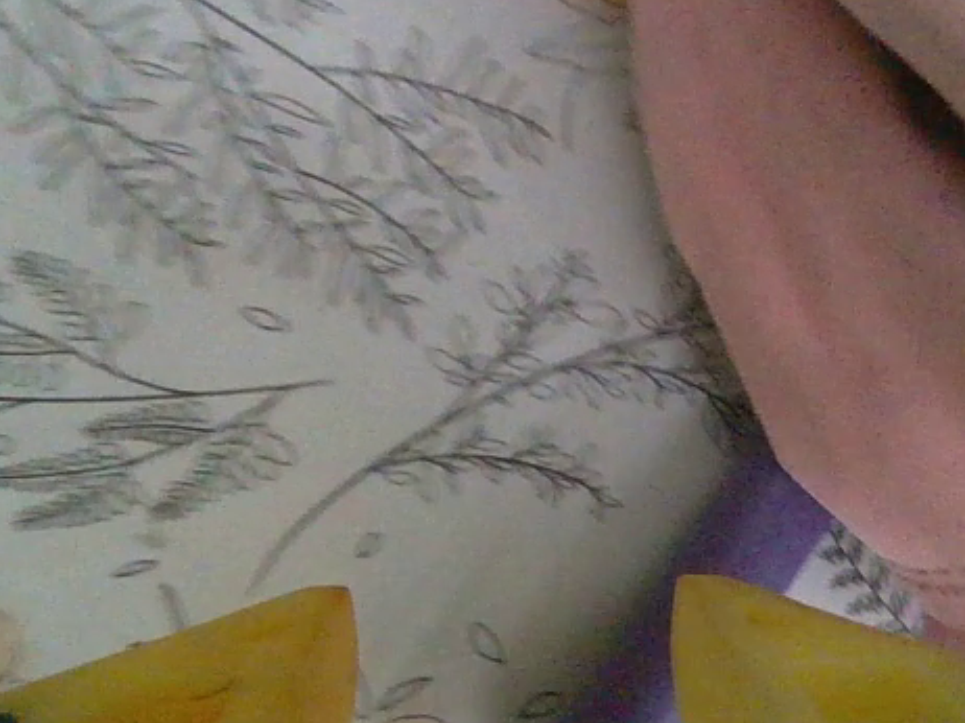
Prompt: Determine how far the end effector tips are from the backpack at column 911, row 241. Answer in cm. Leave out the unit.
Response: 7

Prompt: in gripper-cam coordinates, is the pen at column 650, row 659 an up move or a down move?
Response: down

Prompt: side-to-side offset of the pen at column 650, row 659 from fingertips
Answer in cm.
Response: right by 2

